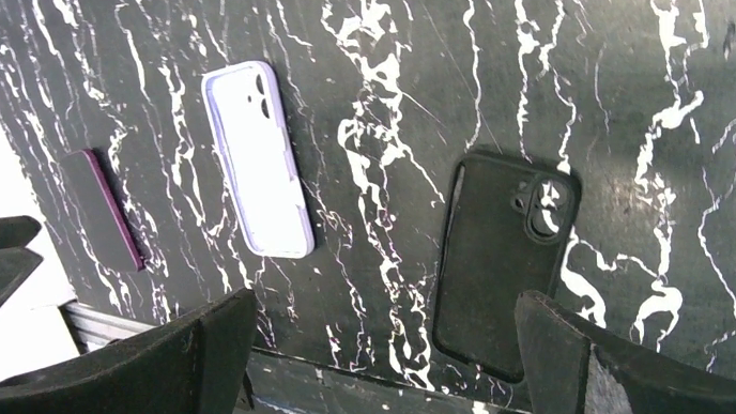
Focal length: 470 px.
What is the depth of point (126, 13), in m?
0.394
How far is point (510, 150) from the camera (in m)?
0.266
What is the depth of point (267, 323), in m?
0.452
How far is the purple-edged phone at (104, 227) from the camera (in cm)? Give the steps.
Actual span ≈ 14.8 cm
Endpoints: (72, 153), (123, 271)
Span in pixels = √((123 − 72)² + (271 − 153)²) = 129 px
Distance = focal length × actual span / span in pixels = 470 × 14.8 / 129 = 53.9 cm
